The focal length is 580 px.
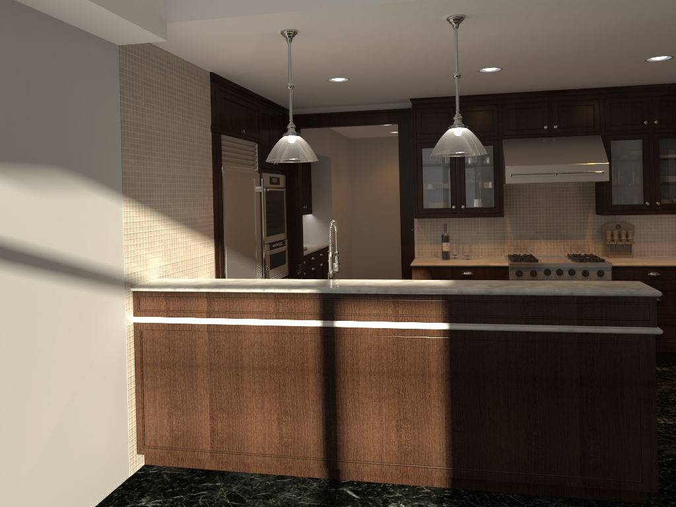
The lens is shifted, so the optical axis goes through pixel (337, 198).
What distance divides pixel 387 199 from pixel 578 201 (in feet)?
14.1

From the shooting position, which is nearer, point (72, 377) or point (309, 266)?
point (72, 377)

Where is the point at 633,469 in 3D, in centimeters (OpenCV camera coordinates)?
(147, 134, 289)

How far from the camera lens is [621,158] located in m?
5.68

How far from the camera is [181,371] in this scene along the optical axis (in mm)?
3385

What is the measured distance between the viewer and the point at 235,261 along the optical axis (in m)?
5.00

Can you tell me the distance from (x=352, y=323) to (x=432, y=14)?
1.76m

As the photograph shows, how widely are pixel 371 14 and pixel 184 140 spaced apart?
5.51 feet

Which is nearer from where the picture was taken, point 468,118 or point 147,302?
point 147,302

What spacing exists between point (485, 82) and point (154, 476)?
408 cm

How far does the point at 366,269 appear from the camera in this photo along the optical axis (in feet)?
33.1

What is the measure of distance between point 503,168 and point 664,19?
252 cm

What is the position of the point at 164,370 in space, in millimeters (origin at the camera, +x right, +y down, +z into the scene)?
(-1017, 1003, 3408)

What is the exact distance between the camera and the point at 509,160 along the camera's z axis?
566cm

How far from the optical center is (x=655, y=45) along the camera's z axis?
4070mm

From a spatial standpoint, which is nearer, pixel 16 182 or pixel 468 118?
pixel 16 182

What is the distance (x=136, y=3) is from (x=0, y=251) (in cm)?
139

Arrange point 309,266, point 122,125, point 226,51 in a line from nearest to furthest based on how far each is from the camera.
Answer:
point 122,125 < point 226,51 < point 309,266

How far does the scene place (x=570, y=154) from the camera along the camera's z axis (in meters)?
5.58

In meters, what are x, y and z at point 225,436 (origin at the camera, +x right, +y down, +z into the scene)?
(-0.64, 1.36, 3.33)

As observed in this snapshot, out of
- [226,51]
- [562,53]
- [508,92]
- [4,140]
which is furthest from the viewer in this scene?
[508,92]

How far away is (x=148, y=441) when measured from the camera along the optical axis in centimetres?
343

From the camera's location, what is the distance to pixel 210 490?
10.5 feet
